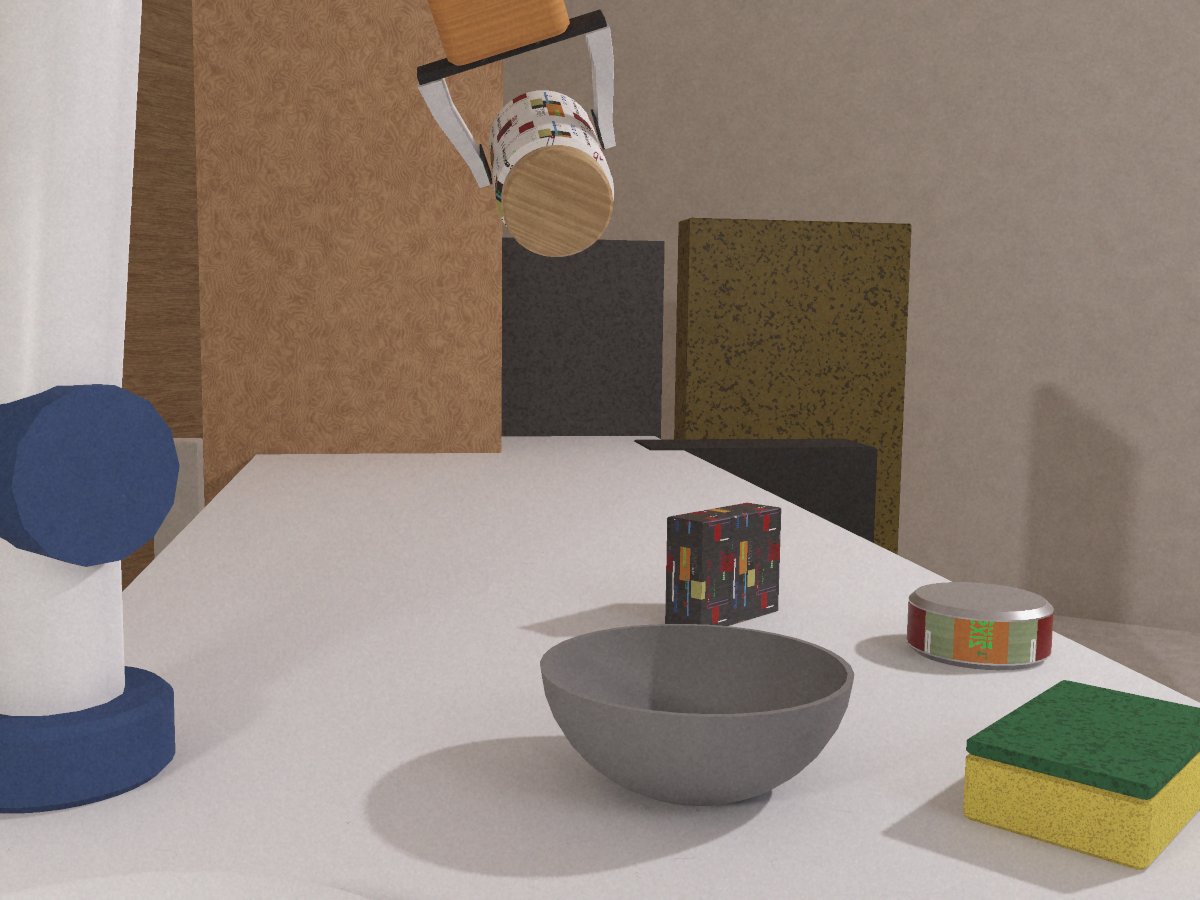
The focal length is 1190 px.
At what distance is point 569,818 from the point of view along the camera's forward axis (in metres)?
0.484

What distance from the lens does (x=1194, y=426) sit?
3.531 metres

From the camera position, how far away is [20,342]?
1.578ft

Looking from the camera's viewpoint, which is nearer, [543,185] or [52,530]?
[52,530]

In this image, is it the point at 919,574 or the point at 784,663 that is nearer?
the point at 784,663

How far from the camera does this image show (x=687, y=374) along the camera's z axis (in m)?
3.004

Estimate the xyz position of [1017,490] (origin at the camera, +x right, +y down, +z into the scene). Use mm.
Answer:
(1330, 129, 3791)

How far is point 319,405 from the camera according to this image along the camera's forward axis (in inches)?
66.31

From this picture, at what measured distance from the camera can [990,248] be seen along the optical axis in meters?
3.761

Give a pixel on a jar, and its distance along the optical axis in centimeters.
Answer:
(550, 174), 72.0 centimeters

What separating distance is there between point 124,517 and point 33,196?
0.135 meters

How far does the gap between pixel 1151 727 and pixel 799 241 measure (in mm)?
2607

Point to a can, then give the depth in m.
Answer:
[980, 625], 0.691 m

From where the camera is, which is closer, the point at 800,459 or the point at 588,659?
the point at 588,659

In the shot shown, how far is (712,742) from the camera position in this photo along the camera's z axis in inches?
18.00

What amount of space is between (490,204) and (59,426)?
126.8 centimetres

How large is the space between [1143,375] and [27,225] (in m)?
3.626

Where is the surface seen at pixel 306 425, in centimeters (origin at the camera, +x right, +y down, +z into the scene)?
(-41.6, -3.5, 168.4)

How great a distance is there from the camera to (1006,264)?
3.742 m
